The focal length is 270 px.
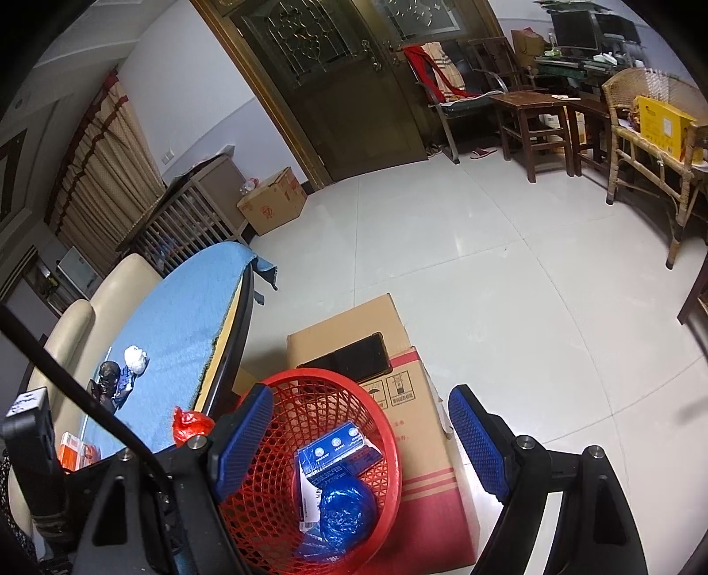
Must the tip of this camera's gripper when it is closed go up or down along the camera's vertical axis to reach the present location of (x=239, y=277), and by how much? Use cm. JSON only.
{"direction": "up", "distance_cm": 9.3}

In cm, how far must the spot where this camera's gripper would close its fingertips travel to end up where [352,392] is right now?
12.7

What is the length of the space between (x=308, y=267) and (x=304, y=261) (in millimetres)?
93

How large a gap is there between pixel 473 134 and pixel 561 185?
3.724 ft

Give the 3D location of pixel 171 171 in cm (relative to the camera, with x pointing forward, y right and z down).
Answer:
(209.6, -198.9, -148.2)

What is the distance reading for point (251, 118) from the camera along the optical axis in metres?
1.834

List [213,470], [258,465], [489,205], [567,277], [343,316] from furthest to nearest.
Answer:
[489,205]
[567,277]
[343,316]
[258,465]
[213,470]

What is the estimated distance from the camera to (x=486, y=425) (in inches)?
3.19

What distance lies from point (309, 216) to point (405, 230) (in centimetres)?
101.7

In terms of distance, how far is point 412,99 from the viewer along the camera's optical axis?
164.8 cm

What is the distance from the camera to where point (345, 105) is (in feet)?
5.652

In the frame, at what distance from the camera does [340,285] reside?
132.1 cm

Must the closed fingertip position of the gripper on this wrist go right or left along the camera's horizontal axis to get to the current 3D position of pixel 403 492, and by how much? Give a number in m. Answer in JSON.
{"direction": "right", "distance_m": 0.053}

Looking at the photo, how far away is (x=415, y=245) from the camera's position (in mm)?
1273

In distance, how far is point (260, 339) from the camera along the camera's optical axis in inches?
52.93

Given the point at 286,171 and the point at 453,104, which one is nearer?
the point at 453,104

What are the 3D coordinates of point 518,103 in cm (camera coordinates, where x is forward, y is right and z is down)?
(90.1, 82.2, -106.9)

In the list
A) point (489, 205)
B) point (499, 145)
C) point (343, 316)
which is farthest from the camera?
point (499, 145)

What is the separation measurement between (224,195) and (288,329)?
1.473m

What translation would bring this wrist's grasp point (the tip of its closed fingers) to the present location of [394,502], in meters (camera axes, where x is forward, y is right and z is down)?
(0.039, 0.026, 0.108)

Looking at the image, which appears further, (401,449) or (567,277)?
(567,277)

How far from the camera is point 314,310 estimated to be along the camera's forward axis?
129.3cm

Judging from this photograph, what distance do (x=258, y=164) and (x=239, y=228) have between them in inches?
27.89

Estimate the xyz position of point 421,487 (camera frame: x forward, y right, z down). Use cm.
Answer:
(26.6, 7.4, 20.8)

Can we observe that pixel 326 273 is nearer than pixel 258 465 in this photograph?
No

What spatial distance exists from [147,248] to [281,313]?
1892 mm

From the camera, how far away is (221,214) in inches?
74.50
